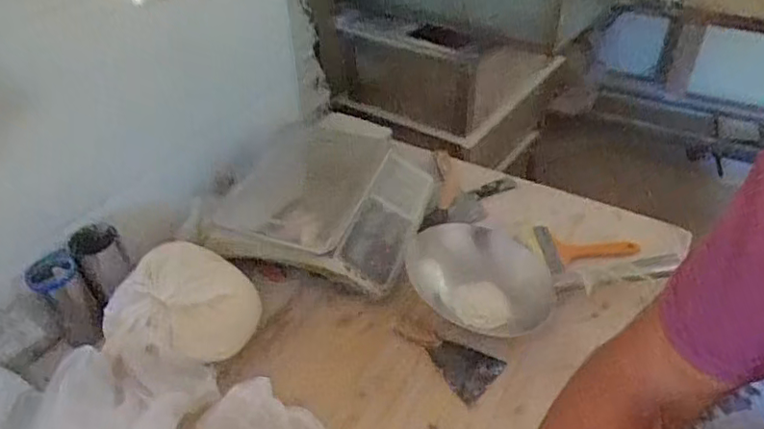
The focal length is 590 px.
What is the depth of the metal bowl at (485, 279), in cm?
96.5
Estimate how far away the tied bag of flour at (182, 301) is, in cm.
89.5
